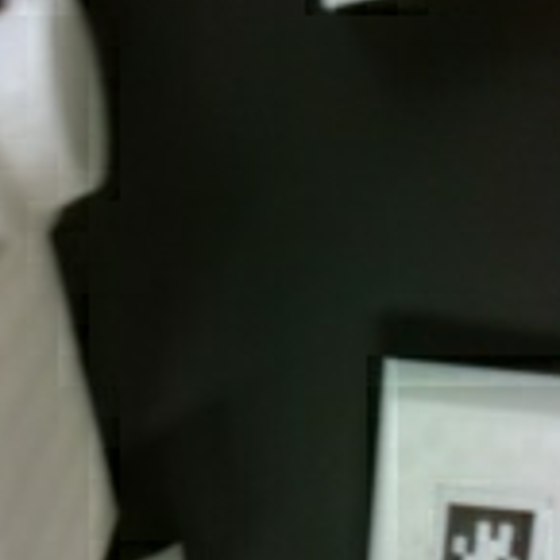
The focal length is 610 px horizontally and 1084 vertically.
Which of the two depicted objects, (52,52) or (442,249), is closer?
(52,52)

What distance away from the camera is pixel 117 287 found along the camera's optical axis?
14.4 centimetres

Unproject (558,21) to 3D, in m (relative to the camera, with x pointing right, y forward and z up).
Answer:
(0.059, 0.128, 0.031)

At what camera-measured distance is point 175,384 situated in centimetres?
14.8

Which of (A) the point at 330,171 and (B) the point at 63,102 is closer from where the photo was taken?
(B) the point at 63,102

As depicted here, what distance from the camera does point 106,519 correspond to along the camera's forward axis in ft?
0.49

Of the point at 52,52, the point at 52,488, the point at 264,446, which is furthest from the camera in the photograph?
the point at 264,446

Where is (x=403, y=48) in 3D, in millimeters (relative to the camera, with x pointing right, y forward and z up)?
(26, 131, 28)

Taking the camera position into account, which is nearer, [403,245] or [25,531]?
[25,531]

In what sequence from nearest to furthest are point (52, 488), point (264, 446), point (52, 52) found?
1. point (52, 52)
2. point (52, 488)
3. point (264, 446)

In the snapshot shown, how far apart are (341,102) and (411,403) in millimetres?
40

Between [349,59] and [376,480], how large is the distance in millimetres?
59

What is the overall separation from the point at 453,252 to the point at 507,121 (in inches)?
0.78

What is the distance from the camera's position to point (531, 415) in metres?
0.13

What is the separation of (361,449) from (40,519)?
72 mm

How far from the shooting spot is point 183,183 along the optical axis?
0.14m

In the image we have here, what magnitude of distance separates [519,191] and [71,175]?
94 mm

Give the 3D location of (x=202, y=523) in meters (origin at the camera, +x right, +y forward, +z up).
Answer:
(-0.020, 0.154, -0.035)

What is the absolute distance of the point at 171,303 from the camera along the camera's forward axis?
5.66 inches

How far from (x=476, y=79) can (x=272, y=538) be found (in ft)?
0.26

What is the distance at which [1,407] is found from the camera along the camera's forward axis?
116 mm

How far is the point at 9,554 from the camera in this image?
112mm

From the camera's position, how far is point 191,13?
13.2cm
